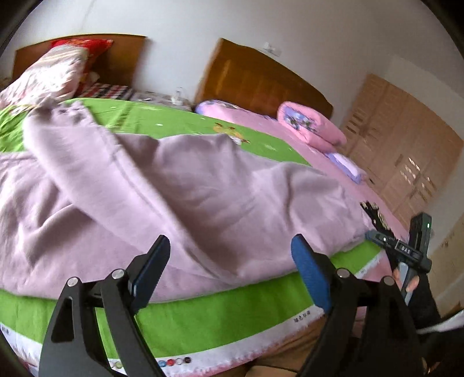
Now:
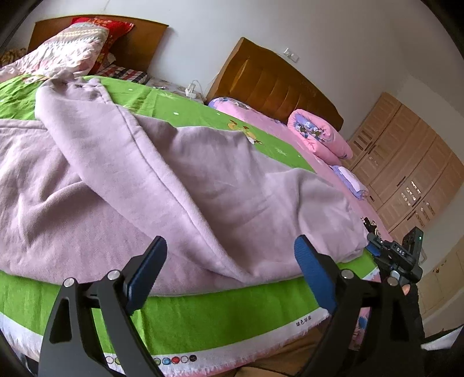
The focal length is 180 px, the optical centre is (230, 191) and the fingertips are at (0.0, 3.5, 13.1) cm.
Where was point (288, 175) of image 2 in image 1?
[275, 171]
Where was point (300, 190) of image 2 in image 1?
[289, 184]
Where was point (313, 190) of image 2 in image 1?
[304, 182]
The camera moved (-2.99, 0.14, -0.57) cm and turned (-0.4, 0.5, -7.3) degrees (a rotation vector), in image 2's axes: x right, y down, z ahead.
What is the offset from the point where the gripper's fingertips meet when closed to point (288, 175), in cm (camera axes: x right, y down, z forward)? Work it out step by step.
Same point in image 1: (275, 171)
Lens distortion: too large to triangulate
Estimated depth ≈ 31.5 cm
Right of the camera ≈ 10.5 cm
Down from the camera ≈ -2.8 cm
From the fingertips = (right, down, depth) - fingertips = (10.5, -2.8, 31.5) - (0.0, 3.5, 13.1) = (10.5, -6.3, 18.4) cm
Is that point where the fingertips would close? no
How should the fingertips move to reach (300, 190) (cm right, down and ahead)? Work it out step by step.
Same point in image 1: (289, 184)
Lens distortion: too large to triangulate
Estimated depth ≈ 30.5 cm
Right of the camera ≈ 12.5 cm
Down from the camera ≈ -0.1 cm
From the fingertips = (right, down, depth) - fingertips = (12.5, -0.1, 30.5) - (0.0, 3.5, 13.1) = (12.5, -3.6, 17.4) cm
Is that point where the fingertips would close? no
